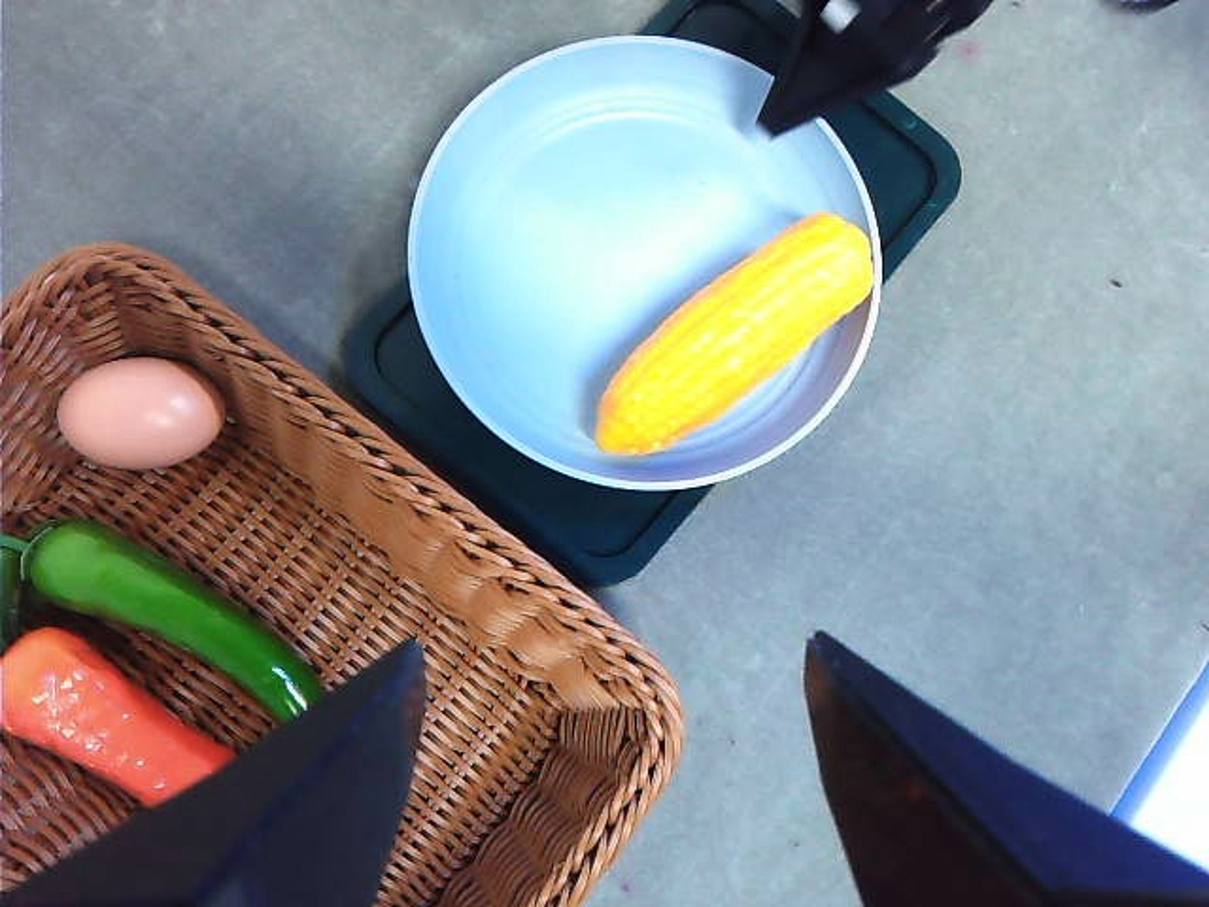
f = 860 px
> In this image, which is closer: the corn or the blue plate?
corn
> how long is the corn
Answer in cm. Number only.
14.0
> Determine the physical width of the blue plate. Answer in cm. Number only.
20.5
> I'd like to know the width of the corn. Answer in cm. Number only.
4.6
